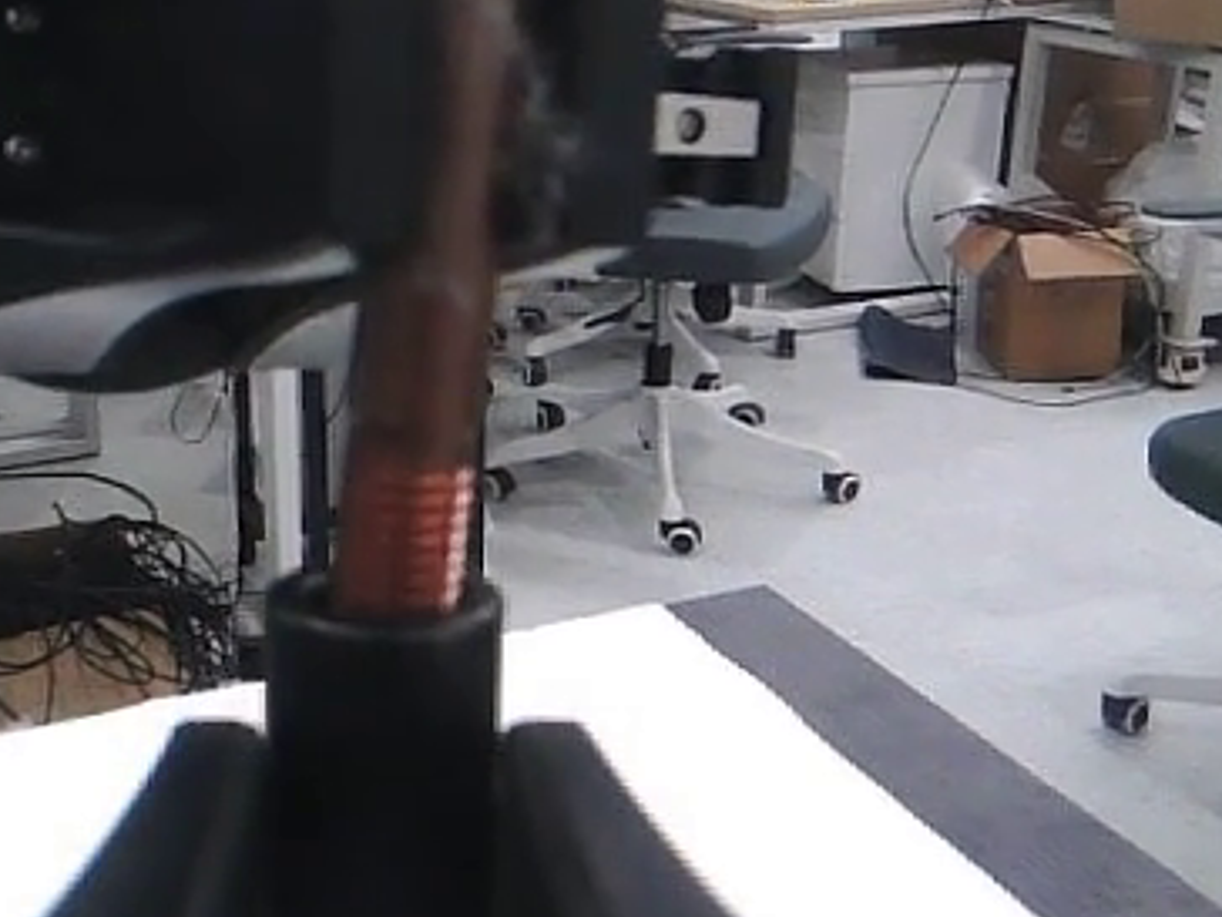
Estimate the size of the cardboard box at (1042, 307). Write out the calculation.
Real size ≈ 29.1 cm
Endpoints: (1036, 382), (1049, 234)
Apparent size = √((1049 - 1036)² + (382 - 234)²) = 149 px
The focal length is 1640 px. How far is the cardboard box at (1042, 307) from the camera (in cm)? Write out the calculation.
Distance = focal length · real size / apparent size = 1640 · 29.1 / 149 = 320.3 cm
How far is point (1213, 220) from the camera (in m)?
2.036
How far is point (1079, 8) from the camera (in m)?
3.458
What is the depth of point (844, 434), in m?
3.073
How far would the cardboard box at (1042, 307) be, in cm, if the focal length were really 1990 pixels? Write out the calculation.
Distance = focal length · real size / apparent size = 1990 · 29.1 / 149 = 388.7 cm
